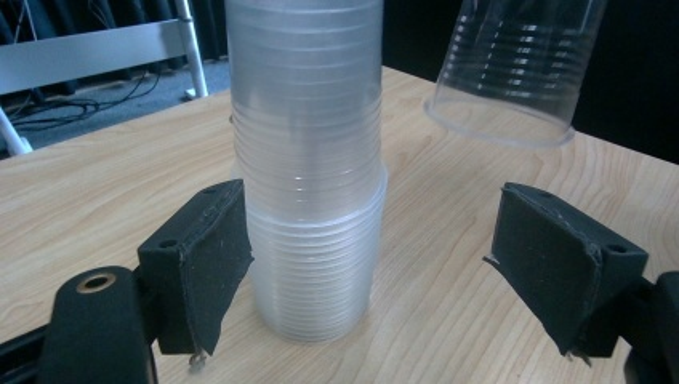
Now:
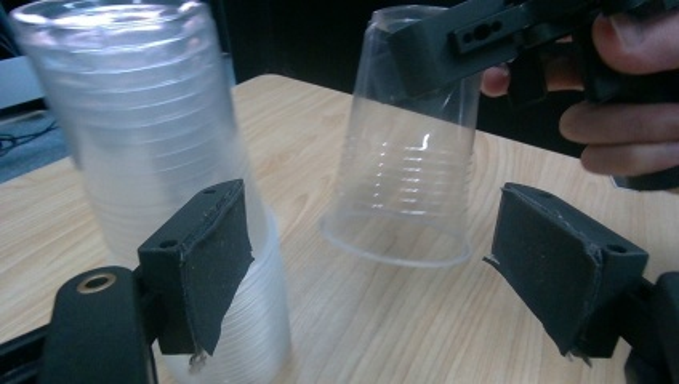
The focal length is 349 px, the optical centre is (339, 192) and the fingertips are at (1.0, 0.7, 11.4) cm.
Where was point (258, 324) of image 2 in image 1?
[342, 281]
